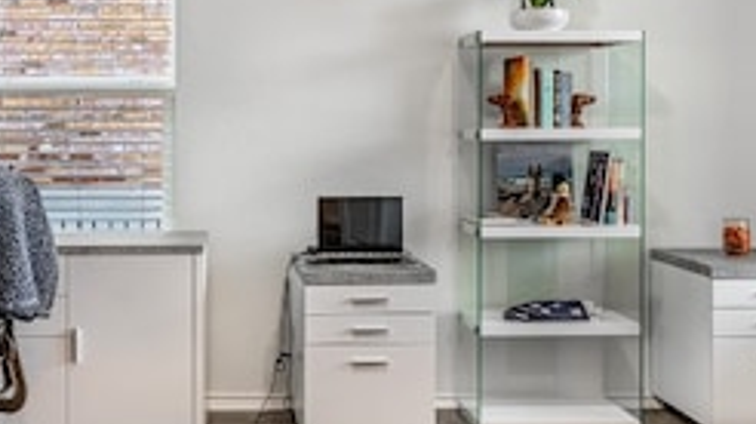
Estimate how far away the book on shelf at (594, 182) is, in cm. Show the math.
Edges: (599, 150), (590, 222)
Physical span ≈ 28.0 cm
Span in pixels = √((599 - 590)² + (222 - 150)²) = 73 px
Focal length ≈ 1010 px
Depth = focal length · physical span / span in pixels = 1010 · 28.0 / 73 = 387.4 cm
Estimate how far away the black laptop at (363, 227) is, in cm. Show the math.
Edges: (316, 227), (404, 227)
Physical span ≈ 34.2 cm
Span in pixels = 404 - 316 = 88 px
Depth = focal length · physical span / span in pixels = 1010 · 34.2 / 88 = 392.5 cm
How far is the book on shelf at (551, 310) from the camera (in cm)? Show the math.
Edges: (504, 311), (588, 310)
Physical span ≈ 32.7 cm
Span in pixels = √((588 - 504)² + (311 - 310)²) = 84 px
Depth = focal length · physical span / span in pixels = 1010 · 32.7 / 84 = 393.2 cm
